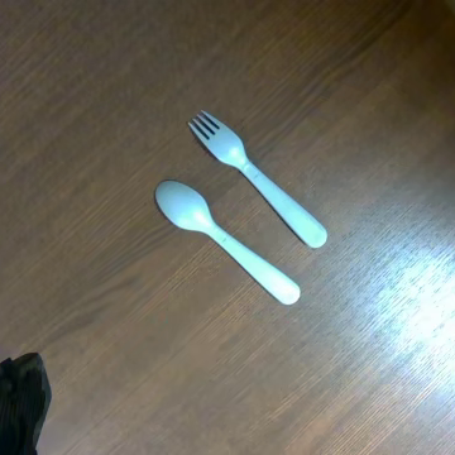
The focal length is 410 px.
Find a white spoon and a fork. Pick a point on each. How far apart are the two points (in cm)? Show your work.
White spoon: pixel (182, 204), depth ≈ 35.3 cm
Fork: pixel (214, 133), depth ≈ 35.2 cm
Difference in the image plane ≈ 6.6 cm
Depth difference = 35.3 − 35.2 = 0.1 cm
Total distance = √(difference in the image plane² + depth difference²) = √(6.6² + 0.1²) = 6.6 cm
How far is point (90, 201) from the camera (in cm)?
35.2
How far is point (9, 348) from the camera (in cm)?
35.6
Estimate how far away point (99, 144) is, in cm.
34.8
